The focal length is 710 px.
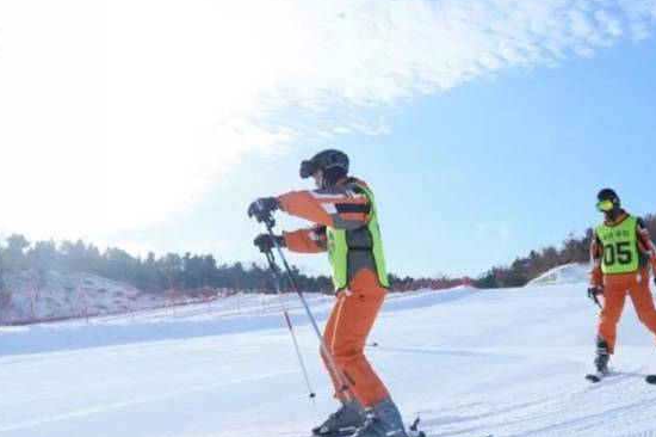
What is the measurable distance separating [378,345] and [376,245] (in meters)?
8.01

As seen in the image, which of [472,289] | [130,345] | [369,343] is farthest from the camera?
[472,289]

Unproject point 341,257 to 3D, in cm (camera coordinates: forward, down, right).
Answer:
(448, 24, 9)

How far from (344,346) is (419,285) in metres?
40.6

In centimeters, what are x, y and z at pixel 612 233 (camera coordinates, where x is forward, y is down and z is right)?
(703, 15, 283)

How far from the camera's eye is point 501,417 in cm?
499

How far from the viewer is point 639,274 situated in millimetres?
6902

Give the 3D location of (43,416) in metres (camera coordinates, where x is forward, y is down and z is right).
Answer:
(6.58, 1.80, -2.60)

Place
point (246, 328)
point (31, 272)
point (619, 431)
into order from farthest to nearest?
point (31, 272) → point (246, 328) → point (619, 431)

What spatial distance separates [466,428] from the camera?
4.76m

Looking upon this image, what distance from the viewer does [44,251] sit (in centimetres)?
4996

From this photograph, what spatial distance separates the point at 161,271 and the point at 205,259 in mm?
5134

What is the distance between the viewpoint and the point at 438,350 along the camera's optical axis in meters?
10.6

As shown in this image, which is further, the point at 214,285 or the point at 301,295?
the point at 214,285

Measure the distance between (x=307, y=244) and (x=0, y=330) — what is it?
17.3 metres

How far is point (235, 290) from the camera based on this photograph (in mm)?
49368

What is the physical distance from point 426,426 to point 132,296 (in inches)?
1727

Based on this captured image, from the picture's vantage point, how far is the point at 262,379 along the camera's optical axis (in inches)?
321

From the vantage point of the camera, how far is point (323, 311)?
25.5 m

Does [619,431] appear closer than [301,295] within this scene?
Yes

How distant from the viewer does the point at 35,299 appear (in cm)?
4127

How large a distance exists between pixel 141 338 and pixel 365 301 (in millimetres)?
17707

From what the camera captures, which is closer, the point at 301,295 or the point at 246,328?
the point at 301,295
